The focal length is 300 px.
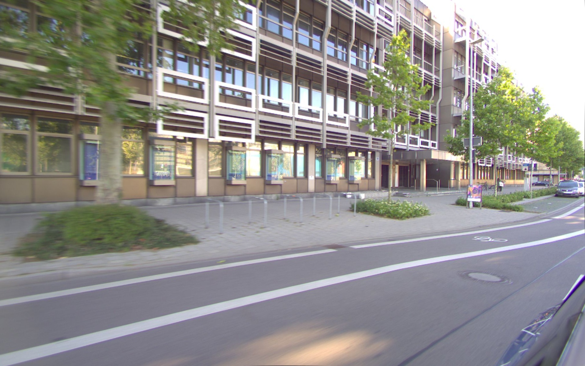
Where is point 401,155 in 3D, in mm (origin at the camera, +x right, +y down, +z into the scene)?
(9515, -1922, 25514)

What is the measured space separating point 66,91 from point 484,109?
2194 cm

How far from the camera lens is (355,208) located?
1371 cm

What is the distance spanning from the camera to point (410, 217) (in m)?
11.9

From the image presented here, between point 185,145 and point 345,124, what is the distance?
1020 centimetres

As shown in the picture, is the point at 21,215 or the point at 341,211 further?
the point at 341,211

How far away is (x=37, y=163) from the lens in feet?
35.6

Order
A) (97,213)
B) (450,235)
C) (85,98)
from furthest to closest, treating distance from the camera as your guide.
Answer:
(450,235) → (97,213) → (85,98)

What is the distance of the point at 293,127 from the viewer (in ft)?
55.8

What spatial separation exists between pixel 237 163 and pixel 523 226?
12.4 metres

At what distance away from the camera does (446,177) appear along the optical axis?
34.1 metres

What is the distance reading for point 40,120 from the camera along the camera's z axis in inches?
466

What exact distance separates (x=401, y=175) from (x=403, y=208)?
870 inches

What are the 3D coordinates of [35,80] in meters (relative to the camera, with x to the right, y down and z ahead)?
(-4.74, -1.78, 5.66)

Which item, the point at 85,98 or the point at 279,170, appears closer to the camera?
the point at 85,98

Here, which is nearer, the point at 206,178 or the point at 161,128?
the point at 161,128

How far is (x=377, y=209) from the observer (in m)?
13.0

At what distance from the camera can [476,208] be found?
49.9ft

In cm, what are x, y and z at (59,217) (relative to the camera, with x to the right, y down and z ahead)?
(-482, 76, 636)

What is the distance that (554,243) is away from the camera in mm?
7553

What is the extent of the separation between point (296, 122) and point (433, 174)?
2453 centimetres

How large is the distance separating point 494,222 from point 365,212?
4.67 m

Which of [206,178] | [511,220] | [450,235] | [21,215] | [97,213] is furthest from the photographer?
[206,178]
